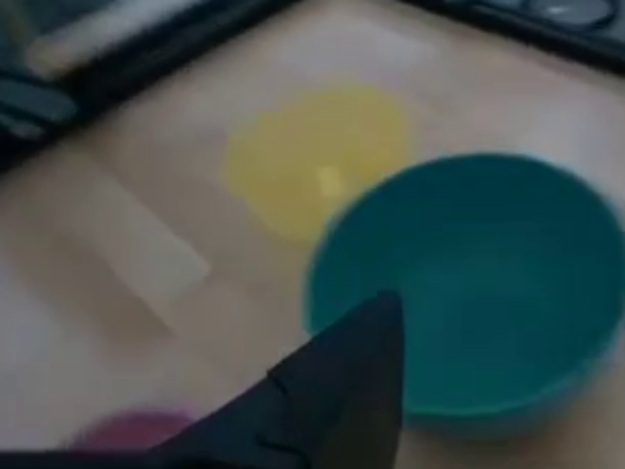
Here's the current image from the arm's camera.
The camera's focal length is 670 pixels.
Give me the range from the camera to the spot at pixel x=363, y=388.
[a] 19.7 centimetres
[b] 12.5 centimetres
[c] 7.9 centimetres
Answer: c
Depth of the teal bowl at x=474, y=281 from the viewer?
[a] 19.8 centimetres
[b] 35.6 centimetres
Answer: b
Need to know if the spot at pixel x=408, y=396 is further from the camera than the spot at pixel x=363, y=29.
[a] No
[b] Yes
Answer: a
